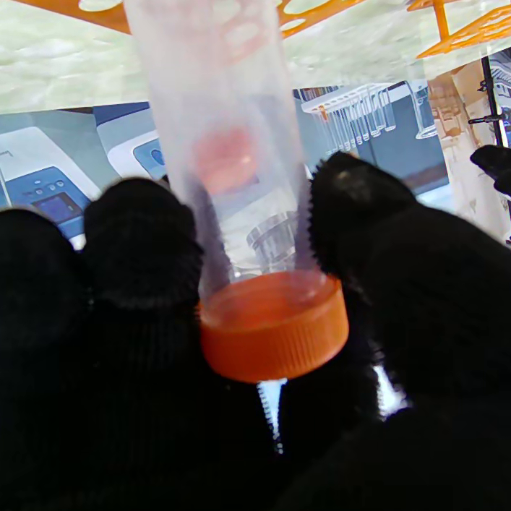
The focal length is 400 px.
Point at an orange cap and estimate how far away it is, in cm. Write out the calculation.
Position in the image: (272, 328)
Edge pixels: (201, 339), (346, 315)
Span in the image = √((346 - 201)² + (339 - 315)²) = 147 px
True span ≈ 3.6 cm
Depth = focal length · true span / span in the image = 400 · 3.6 / 147 = 9.8 cm
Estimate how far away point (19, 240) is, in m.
0.077
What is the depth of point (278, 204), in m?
0.100
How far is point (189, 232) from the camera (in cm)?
8.8
